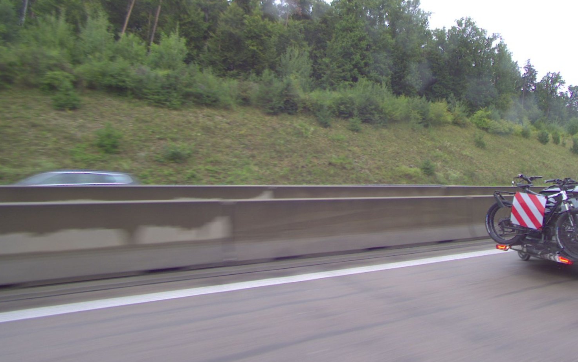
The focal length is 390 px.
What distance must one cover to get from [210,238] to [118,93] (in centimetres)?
3269

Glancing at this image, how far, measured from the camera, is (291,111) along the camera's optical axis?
42.4 meters

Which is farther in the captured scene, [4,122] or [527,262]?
[4,122]

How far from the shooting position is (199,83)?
128 ft

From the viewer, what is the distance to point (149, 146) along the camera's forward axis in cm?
2978

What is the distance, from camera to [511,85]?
4.54 meters

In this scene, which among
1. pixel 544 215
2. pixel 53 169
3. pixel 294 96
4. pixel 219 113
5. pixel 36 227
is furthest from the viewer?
pixel 294 96

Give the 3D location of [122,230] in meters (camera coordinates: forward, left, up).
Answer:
(5.86, 2.40, -0.69)

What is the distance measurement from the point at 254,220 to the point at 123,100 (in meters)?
31.4

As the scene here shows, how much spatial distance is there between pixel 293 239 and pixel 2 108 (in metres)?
29.9

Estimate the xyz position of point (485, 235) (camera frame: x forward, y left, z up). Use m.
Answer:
(4.69, -2.48, -0.66)

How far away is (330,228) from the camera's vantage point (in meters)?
7.40

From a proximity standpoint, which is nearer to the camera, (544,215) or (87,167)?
(544,215)

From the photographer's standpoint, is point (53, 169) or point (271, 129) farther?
point (271, 129)

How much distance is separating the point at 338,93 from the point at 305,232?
132ft

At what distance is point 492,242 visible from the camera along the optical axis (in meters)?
4.63

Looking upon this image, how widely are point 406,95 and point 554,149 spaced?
52264 millimetres

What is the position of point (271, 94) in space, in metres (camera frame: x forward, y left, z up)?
(40.10, 1.78, 8.62)

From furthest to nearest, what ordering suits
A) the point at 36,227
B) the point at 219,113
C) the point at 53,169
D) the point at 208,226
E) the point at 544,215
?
1. the point at 219,113
2. the point at 53,169
3. the point at 208,226
4. the point at 36,227
5. the point at 544,215

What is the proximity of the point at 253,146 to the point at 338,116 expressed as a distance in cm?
1485

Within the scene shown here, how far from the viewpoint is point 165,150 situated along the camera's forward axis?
29.5 metres

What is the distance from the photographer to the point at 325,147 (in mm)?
37910

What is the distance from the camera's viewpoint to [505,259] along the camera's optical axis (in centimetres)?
450
